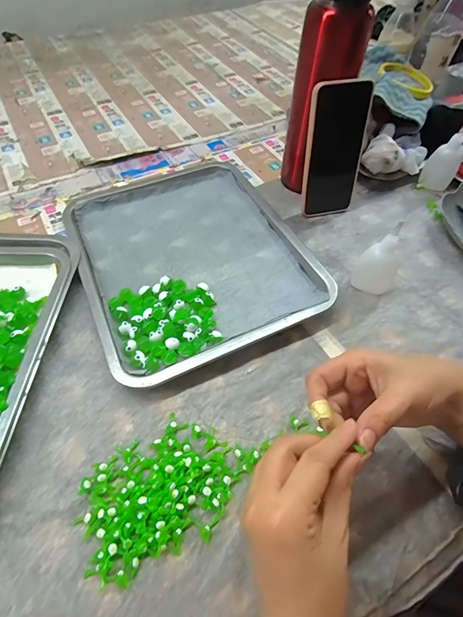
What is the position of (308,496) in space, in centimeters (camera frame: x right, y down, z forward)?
(4.3, 10.5, 19.0)

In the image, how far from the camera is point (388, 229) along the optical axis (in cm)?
47.7

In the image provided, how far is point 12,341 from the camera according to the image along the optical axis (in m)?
0.344

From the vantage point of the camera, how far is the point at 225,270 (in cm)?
42.8

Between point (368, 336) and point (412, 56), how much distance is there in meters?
0.556

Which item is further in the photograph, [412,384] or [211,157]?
[211,157]

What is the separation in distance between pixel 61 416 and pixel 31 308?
12.8 centimetres

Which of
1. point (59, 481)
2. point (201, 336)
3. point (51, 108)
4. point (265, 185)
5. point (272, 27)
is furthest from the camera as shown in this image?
point (272, 27)

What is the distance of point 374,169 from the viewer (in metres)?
0.517

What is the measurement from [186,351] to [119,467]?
0.119 m

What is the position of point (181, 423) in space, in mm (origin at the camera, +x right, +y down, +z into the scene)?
(-47, 108, 319)

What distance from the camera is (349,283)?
0.419 m

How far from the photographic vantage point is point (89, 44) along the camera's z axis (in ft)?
2.657

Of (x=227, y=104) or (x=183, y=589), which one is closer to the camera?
(x=183, y=589)

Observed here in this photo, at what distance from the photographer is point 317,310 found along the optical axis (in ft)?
1.212

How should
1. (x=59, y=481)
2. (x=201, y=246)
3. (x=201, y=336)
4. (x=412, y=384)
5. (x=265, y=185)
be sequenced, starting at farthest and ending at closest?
(x=265, y=185)
(x=201, y=246)
(x=201, y=336)
(x=59, y=481)
(x=412, y=384)

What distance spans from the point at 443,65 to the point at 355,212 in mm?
356

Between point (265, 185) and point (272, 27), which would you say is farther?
point (272, 27)

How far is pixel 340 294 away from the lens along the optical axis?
40.9 centimetres

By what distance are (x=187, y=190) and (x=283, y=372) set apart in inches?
12.42

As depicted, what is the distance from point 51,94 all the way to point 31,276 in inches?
19.11

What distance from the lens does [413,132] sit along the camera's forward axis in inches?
20.08

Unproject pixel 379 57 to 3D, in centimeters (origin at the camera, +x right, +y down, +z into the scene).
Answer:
(25.9, -43.9, 59.4)
